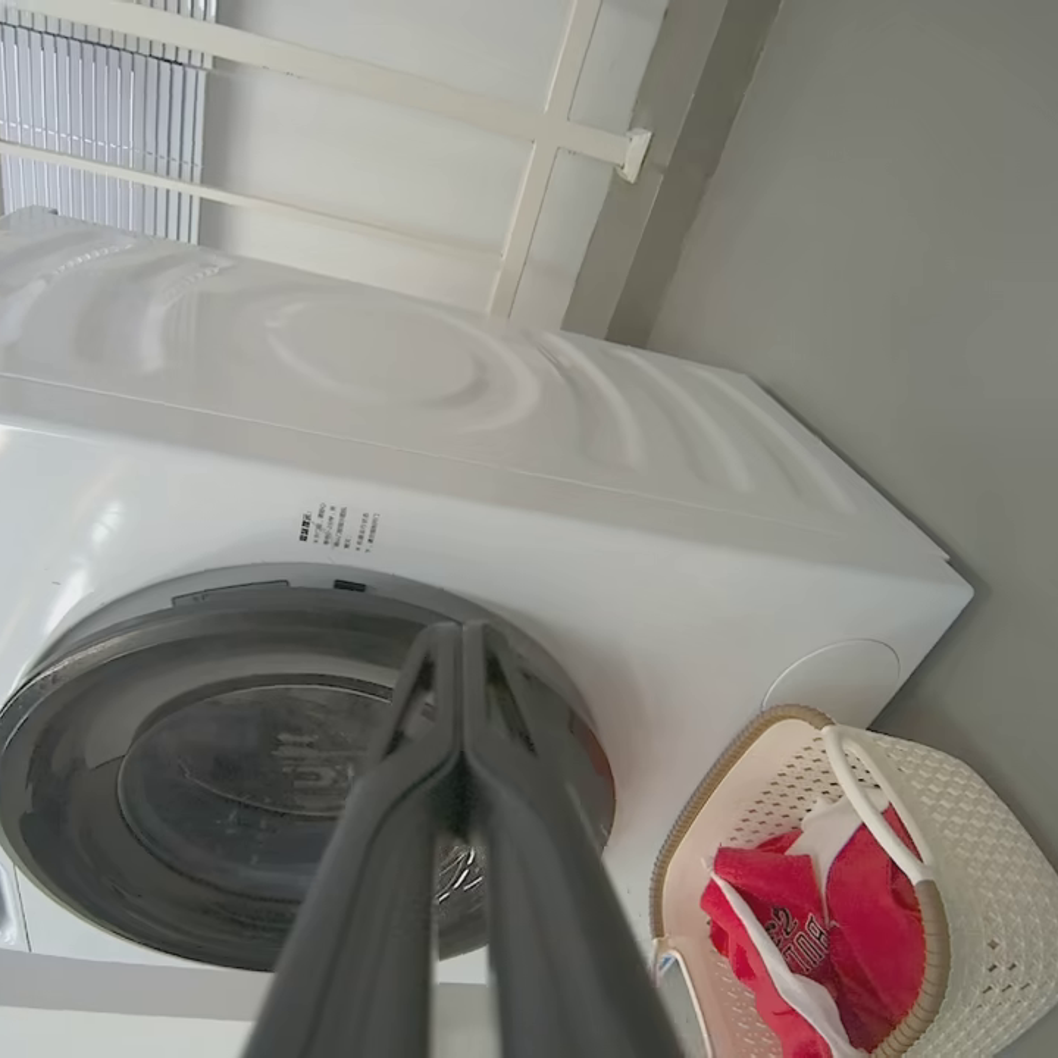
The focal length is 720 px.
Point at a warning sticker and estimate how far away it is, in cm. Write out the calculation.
Position in the image: (338, 526)
Edges: (300, 519), (376, 535)
Size in the image = √((376 − 300)² + (535 − 519)²) = 78 px
Physical size ≈ 4.9 cm
Distance from the camera = focal length × physical size / size in the image = 720 × 4.9 / 78 = 45.2 cm
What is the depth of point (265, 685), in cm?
50.8
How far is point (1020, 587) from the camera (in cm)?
51.7
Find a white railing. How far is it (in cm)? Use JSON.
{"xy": [240, 46], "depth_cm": 107.9}
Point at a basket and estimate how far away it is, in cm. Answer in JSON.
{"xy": [1004, 930], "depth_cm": 37.5}
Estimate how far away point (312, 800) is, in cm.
67.9
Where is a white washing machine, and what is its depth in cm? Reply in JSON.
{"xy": [149, 465], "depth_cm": 42.8}
